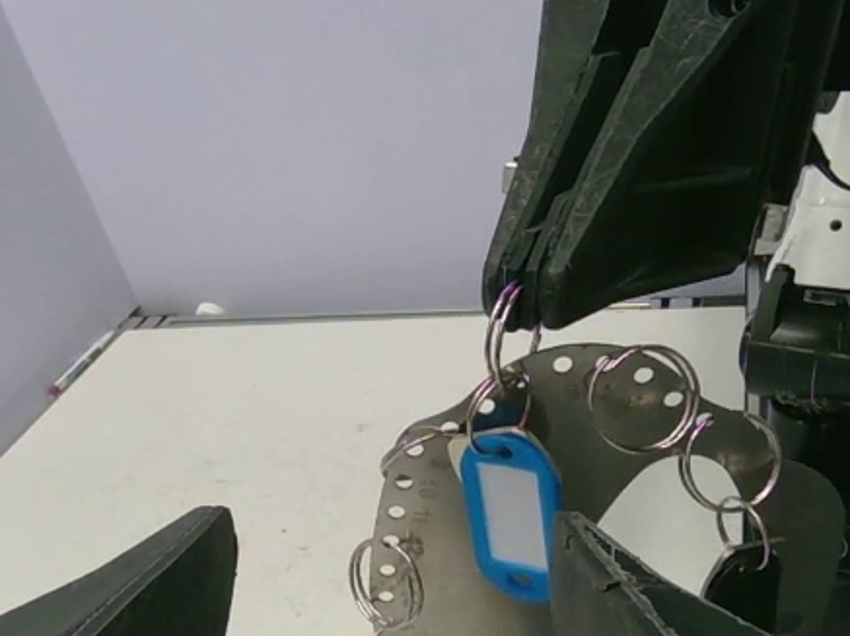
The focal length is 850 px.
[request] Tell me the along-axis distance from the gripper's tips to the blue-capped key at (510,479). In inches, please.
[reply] 0.9in
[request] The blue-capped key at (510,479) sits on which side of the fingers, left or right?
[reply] right
